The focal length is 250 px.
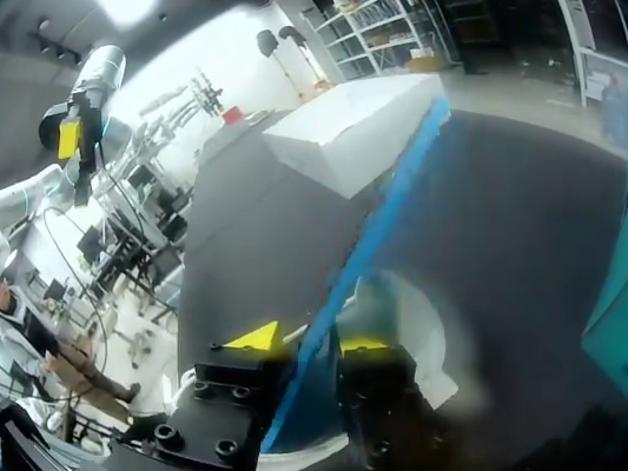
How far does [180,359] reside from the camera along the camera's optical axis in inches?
12.64

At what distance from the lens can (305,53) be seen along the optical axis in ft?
12.633

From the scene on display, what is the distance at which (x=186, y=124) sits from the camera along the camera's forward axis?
11.378 ft

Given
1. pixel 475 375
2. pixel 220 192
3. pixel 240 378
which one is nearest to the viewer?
pixel 240 378

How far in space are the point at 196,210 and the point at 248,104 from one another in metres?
3.943

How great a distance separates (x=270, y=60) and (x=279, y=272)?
4.755 metres

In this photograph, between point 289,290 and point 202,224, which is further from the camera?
point 202,224

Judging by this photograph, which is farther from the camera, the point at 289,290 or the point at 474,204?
the point at 289,290

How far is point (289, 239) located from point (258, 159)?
1.773 feet

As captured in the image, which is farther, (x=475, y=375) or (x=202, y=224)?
(x=202, y=224)

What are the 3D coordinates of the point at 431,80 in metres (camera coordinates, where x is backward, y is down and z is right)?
(-0.352, -0.281, 0.216)

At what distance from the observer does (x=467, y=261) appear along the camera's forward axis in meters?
0.210

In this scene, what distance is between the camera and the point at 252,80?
12.407ft

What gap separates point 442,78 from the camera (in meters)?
2.326

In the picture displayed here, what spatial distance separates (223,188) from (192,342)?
1.991 ft

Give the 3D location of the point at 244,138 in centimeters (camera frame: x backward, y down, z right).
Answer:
(-137.5, -58.3, -41.6)

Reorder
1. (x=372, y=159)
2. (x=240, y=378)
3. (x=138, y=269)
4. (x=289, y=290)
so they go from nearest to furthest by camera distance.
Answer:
(x=240, y=378) → (x=289, y=290) → (x=372, y=159) → (x=138, y=269)

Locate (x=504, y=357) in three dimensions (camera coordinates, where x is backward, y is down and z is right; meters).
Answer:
(-0.134, 0.095, 0.149)

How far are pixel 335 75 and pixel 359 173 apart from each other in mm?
5020

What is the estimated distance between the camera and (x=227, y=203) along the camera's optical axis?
0.682 metres

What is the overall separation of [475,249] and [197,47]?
488.2 cm

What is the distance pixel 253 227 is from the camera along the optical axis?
19.29 inches

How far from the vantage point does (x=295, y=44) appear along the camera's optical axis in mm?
3715
